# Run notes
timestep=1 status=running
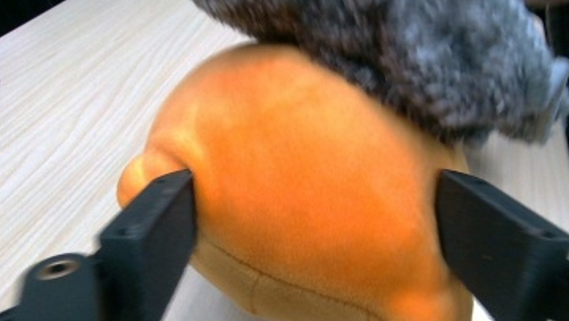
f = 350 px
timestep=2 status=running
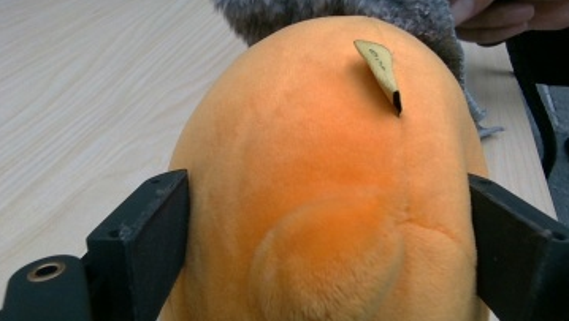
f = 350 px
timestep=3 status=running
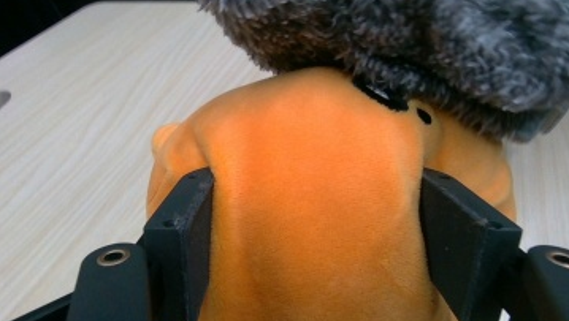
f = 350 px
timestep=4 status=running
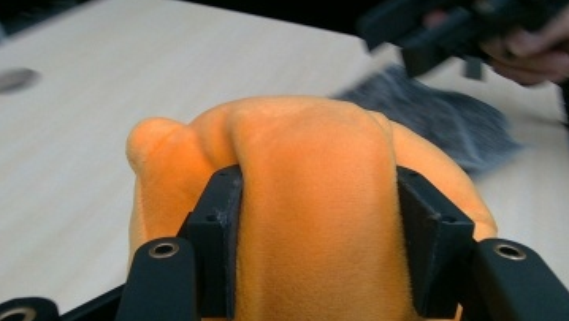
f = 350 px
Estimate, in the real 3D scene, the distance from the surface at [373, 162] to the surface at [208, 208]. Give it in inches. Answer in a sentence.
Going straight from the surface at [373, 162] to the surface at [208, 208] covers 1.6in.
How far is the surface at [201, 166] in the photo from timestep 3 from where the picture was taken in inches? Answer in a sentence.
The surface at [201, 166] in the photo from timestep 3 appears at a camera distance of 3.6in.
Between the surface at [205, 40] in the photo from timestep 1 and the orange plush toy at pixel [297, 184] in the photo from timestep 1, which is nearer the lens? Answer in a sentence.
Of the orange plush toy at pixel [297, 184] in the photo from timestep 1 and the surface at [205, 40] in the photo from timestep 1, the lower depth value goes to the orange plush toy at pixel [297, 184] in the photo from timestep 1.
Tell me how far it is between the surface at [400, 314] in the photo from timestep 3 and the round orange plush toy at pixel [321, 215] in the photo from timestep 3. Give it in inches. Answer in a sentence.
Taking depth into account, the surface at [400, 314] in the photo from timestep 3 and the round orange plush toy at pixel [321, 215] in the photo from timestep 3 are 1.1in apart.
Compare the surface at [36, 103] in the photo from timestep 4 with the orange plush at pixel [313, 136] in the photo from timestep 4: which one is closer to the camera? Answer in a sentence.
Comparing the surface at [36, 103] in the photo from timestep 4 with the orange plush at pixel [313, 136] in the photo from timestep 4, the nearer to the camera is the orange plush at pixel [313, 136] in the photo from timestep 4.
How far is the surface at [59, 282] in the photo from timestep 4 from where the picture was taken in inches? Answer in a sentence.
The z-distance from the camera to the surface at [59, 282] in the photo from timestep 4 is 7.9in.
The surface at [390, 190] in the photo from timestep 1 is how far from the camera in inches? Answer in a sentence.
Along the camera's viewing axis, the surface at [390, 190] in the photo from timestep 1 is 3.3in out.
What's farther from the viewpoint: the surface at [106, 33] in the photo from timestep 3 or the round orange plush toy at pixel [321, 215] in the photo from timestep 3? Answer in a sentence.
Measured from the camera, the farther of the surface at [106, 33] in the photo from timestep 3 and the round orange plush toy at pixel [321, 215] in the photo from timestep 3 is the surface at [106, 33] in the photo from timestep 3.
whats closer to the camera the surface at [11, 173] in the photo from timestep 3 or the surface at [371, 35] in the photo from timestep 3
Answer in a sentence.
Measured from the camera, the closer of the surface at [11, 173] in the photo from timestep 3 and the surface at [371, 35] in the photo from timestep 3 is the surface at [371, 35] in the photo from timestep 3.
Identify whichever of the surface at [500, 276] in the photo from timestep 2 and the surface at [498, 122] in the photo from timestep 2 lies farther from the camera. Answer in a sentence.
Of the surface at [500, 276] in the photo from timestep 2 and the surface at [498, 122] in the photo from timestep 2, the more distant from the viewpoint is the surface at [498, 122] in the photo from timestep 2.
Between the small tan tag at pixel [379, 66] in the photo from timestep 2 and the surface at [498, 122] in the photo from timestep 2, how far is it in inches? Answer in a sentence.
Taking depth into account, the surface at [498, 122] in the photo from timestep 2 and the small tan tag at pixel [379, 66] in the photo from timestep 2 are 8.5in apart.
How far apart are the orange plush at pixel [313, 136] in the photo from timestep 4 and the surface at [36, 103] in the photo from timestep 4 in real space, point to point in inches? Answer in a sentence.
As the crow flies, the orange plush at pixel [313, 136] in the photo from timestep 4 to the surface at [36, 103] in the photo from timestep 4 is 13.7in.
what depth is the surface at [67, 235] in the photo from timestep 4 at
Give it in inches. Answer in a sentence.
The surface at [67, 235] in the photo from timestep 4 lies at roughly 8.8in from the camera.
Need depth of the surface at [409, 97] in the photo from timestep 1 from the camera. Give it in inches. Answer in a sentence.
The surface at [409, 97] in the photo from timestep 1 lies at roughly 3.4in from the camera.
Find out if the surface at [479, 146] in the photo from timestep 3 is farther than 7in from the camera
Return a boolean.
False
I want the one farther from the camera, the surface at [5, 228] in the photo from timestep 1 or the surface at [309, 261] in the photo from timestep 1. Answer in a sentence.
Depth comparison of the surface at [5, 228] in the photo from timestep 1 and the surface at [309, 261] in the photo from timestep 1: the farther is the surface at [5, 228] in the photo from timestep 1.
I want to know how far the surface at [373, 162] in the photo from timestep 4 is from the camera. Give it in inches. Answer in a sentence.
The camera depth at the surface at [373, 162] in the photo from timestep 4 is 3.2in.
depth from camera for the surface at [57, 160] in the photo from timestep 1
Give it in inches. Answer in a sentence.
The distance from the camera to the surface at [57, 160] in the photo from timestep 1 is 10.4in.
